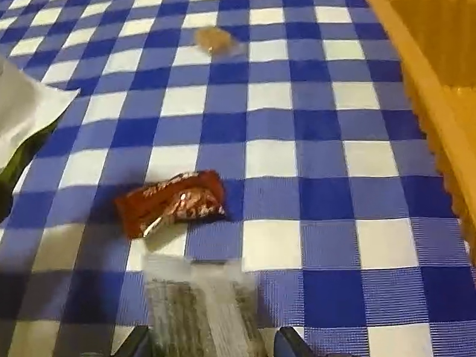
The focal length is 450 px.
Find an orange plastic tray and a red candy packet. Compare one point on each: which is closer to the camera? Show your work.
Orange plastic tray: at (446, 102), depth ≈ 16.6 cm
Red candy packet: at (171, 201), depth ≈ 22.1 cm
Depths: 16.6 < 22.1
Answer: orange plastic tray
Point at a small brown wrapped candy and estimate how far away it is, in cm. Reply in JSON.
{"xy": [216, 41], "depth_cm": 30.9}
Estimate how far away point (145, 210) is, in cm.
22.2
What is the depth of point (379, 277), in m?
0.195
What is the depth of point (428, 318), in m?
0.179
